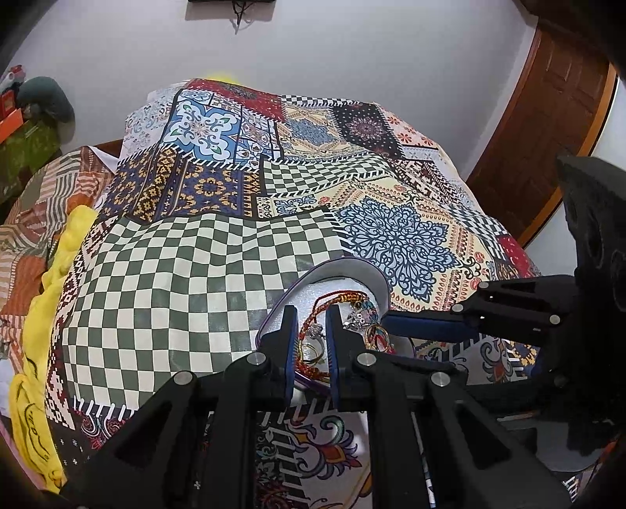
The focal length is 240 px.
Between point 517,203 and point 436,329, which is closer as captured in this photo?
point 436,329

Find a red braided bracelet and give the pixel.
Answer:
(340, 300)

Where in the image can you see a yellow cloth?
(43,313)

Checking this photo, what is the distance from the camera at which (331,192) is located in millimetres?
293

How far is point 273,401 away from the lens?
6.7cm

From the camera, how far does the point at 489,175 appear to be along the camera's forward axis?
1.54m

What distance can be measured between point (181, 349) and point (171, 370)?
17mm

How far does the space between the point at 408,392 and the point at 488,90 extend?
2.19 meters

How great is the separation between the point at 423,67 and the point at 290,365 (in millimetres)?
1682

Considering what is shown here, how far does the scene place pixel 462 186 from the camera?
0.50 metres

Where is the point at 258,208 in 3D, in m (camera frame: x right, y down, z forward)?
(-0.065, -0.051, 0.276)

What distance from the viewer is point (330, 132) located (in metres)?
0.55

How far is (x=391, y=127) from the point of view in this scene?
0.57m

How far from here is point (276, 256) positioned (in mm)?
204

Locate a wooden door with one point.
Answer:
[548,129]

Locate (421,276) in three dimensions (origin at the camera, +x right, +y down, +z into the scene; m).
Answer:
(0.103, 0.023, 0.215)

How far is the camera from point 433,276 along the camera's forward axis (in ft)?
0.69

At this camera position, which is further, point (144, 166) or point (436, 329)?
point (144, 166)

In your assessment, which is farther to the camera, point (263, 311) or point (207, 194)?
point (207, 194)

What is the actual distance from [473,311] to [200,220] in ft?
0.79
